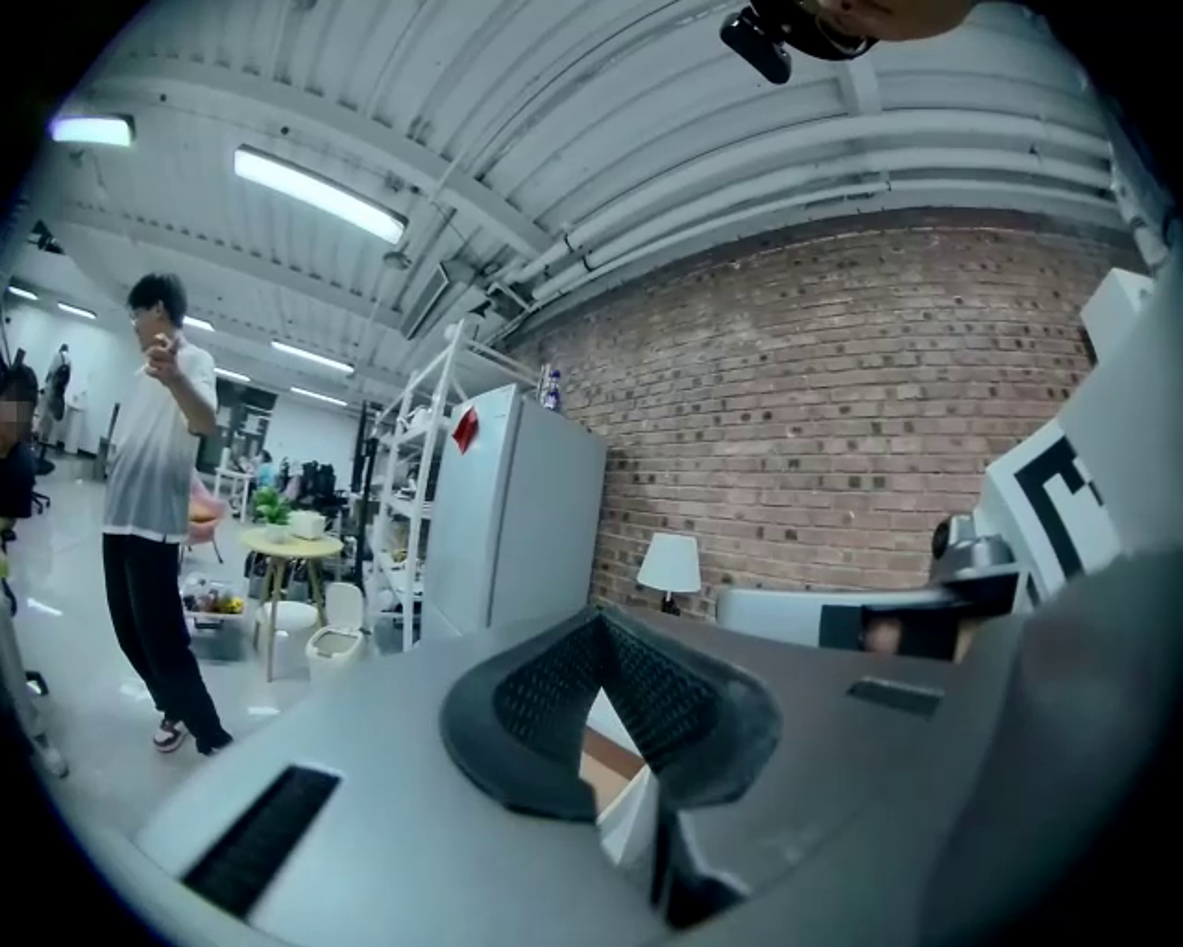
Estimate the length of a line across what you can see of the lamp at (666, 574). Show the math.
Actual size ≈ 19.6 cm
Opposite edges: (638, 574), (699, 574)
Size in pixels = 699 - 638 = 61 px
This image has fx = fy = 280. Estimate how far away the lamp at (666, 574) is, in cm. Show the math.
Depth = focal length * actual size / size in pixels = 280 * 19.6 / 61 = 90.0 cm
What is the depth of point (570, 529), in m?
1.081
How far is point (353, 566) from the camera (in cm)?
233.3
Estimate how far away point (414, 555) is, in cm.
112.3
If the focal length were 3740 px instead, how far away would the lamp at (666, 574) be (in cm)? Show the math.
Depth = focal length * actual size / size in pixels = 3740 * 19.6 / 61 = 1201.7 cm
